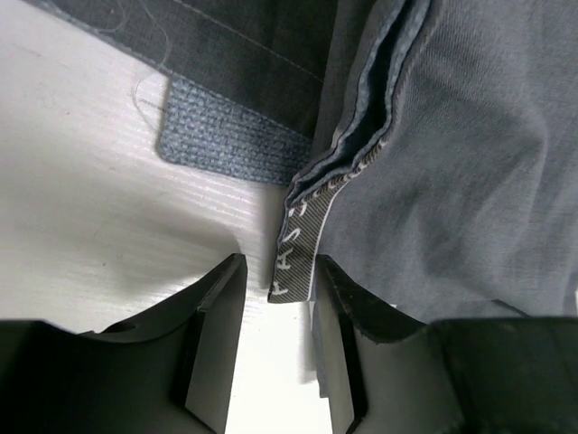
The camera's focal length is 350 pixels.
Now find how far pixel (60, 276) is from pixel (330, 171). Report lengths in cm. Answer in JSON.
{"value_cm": 9.7}
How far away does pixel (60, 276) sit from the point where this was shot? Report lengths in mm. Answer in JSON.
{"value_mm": 119}
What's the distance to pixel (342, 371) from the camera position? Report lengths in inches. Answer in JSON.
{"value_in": 2.9}
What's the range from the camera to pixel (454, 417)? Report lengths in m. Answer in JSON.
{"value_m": 0.031}
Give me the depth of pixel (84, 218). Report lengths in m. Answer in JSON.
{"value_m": 0.114}
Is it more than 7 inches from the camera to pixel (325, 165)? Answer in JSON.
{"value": false}
